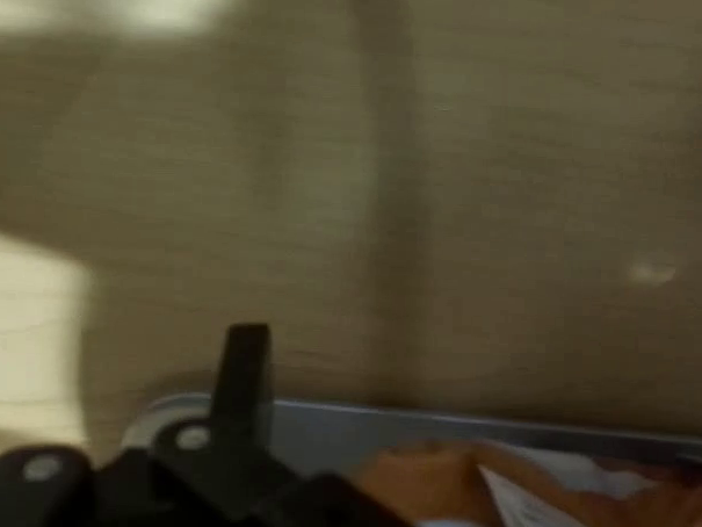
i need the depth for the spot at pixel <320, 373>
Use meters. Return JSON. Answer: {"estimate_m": 0.209}
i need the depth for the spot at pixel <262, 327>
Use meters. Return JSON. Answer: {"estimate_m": 0.152}
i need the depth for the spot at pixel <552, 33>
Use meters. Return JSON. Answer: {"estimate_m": 0.166}
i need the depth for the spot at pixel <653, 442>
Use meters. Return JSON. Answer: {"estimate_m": 0.213}
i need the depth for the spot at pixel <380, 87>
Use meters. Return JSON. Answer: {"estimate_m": 0.172}
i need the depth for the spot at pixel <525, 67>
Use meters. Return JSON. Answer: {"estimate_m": 0.170}
